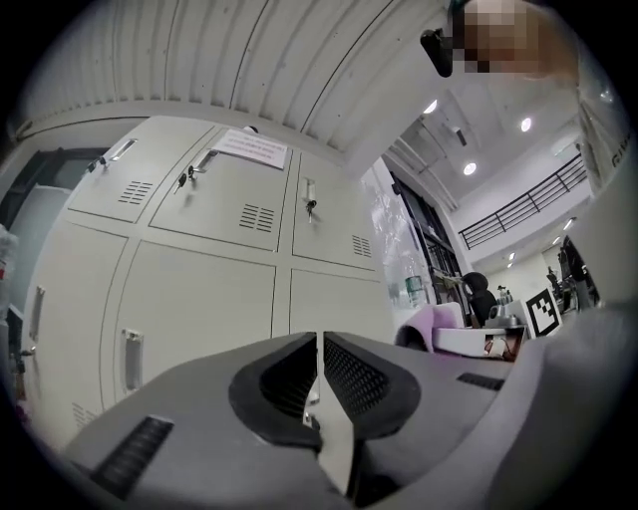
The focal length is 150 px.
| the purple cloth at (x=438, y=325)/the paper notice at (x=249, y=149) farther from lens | the paper notice |
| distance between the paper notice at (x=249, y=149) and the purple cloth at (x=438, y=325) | 60.2 cm |
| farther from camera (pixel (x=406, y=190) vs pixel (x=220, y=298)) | pixel (x=406, y=190) |
